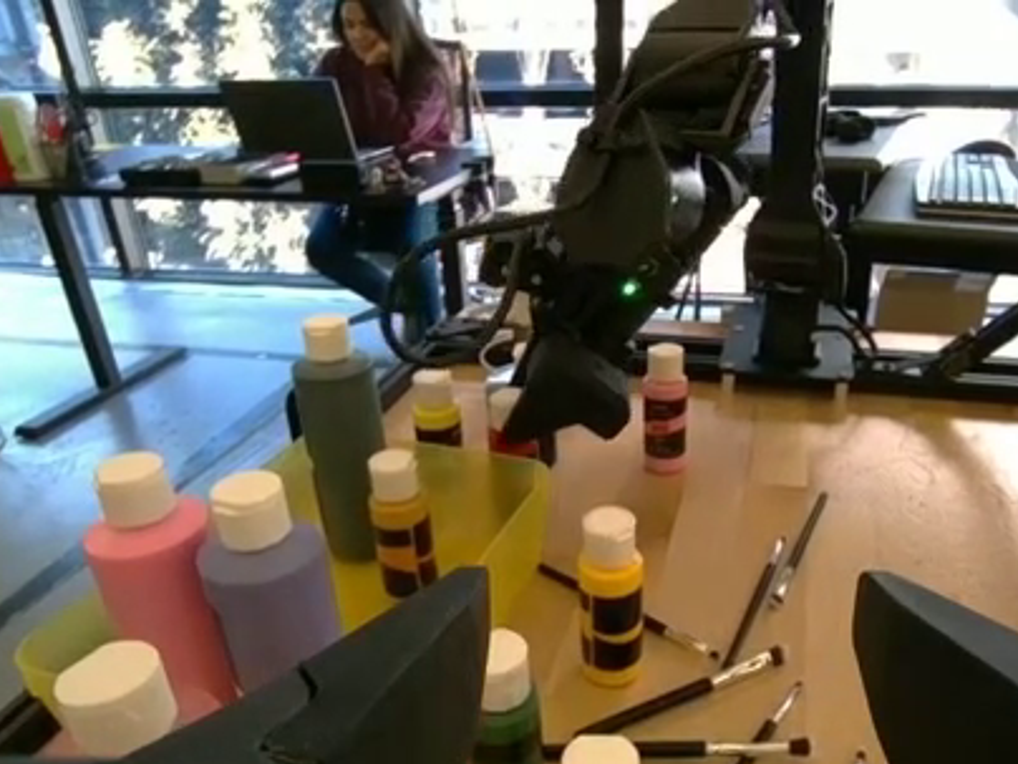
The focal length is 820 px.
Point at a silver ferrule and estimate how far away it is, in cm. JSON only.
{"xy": [752, 666], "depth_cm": 45.5}
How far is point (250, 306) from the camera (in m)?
3.61
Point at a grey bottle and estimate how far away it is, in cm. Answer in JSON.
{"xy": [331, 374], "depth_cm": 49.0}
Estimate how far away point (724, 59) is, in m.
0.44
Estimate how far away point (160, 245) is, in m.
3.67
